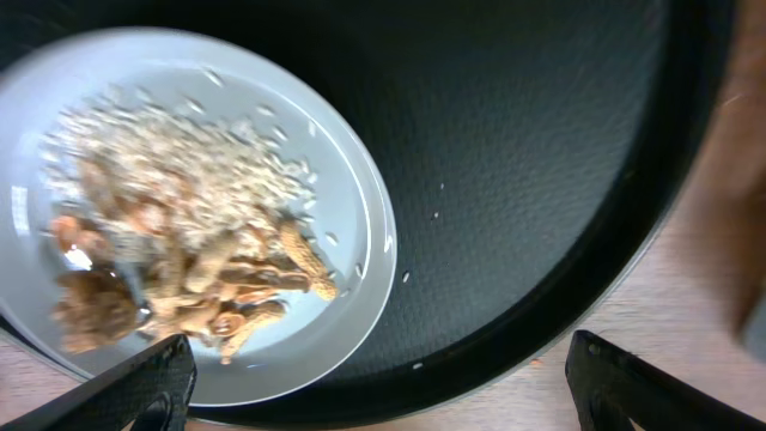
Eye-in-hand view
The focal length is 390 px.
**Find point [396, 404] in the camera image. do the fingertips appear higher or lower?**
higher

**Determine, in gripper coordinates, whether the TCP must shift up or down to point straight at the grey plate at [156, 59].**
up

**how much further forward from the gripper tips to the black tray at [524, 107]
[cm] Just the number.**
11.5

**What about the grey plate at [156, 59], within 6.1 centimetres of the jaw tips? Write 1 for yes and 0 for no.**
0

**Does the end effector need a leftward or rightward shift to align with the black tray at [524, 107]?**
right

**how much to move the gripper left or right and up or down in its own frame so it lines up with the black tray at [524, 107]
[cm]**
6.6 to the right, then 3.8 up

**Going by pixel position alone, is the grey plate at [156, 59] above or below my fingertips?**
above

